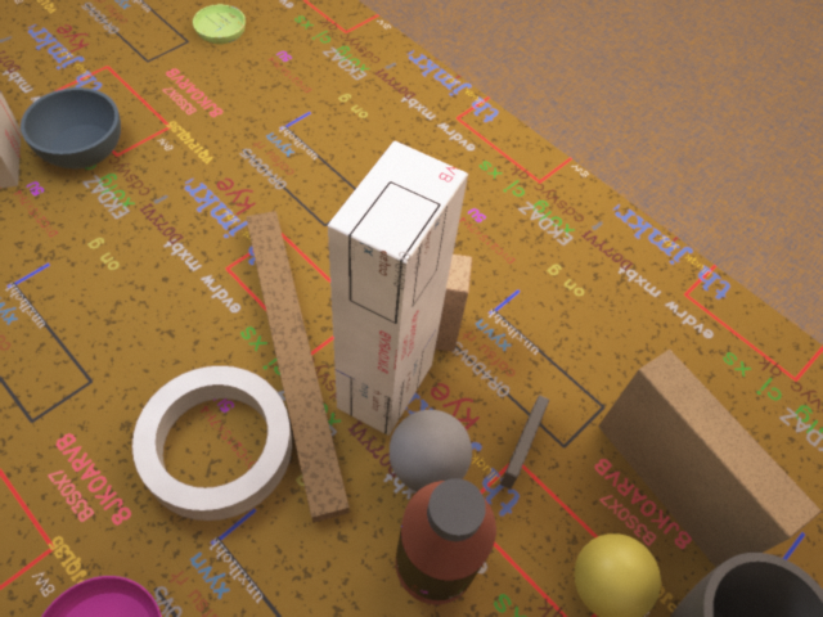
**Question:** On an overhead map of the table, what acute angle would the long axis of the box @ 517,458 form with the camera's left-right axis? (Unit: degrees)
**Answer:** 64

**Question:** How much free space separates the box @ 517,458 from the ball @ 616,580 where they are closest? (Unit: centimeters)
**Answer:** 6.1

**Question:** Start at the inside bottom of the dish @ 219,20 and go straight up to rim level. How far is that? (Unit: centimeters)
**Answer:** 0.7

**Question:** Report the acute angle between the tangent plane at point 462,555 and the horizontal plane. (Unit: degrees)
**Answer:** 61

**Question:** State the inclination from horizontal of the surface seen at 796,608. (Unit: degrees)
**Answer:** 85

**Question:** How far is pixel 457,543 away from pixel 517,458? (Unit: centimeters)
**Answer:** 12.6

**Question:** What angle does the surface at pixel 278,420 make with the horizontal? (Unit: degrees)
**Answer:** 0

